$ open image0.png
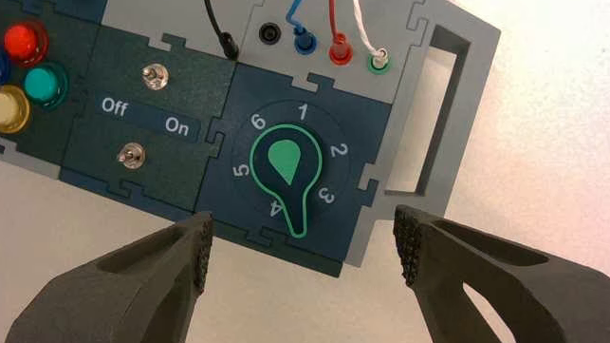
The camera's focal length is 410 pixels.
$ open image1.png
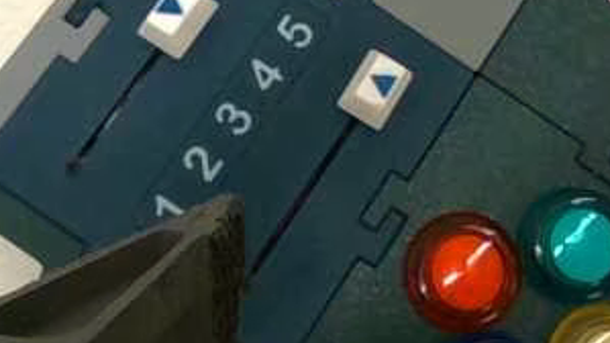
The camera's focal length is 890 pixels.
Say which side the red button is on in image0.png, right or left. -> Left
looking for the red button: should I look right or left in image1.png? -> Right
